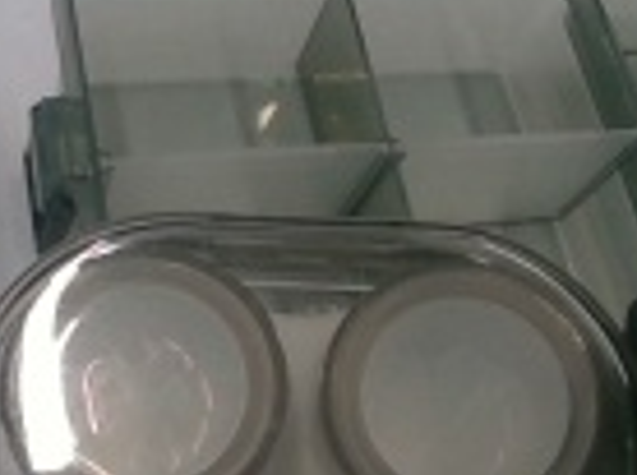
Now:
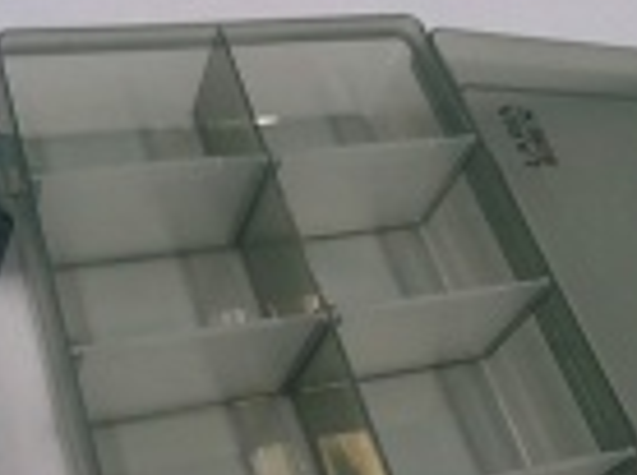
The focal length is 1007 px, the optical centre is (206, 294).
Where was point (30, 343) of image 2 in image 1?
hidden
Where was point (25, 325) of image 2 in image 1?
hidden
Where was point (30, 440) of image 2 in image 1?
hidden
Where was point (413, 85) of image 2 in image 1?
[564, 45]
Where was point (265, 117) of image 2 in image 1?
[381, 74]
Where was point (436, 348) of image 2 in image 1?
hidden
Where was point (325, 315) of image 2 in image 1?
hidden
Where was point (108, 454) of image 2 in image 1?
out of view
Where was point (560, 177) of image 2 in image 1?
out of view
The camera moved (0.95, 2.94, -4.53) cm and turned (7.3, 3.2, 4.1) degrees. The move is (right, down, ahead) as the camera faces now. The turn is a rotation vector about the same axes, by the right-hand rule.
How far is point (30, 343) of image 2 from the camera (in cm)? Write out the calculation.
Same point in image 1: hidden, so can't triangulate
Depth by eye ≈ 26.7 cm
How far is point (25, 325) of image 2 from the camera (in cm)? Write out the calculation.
Same point in image 1: hidden, so can't triangulate
Depth by eye ≈ 26.9 cm
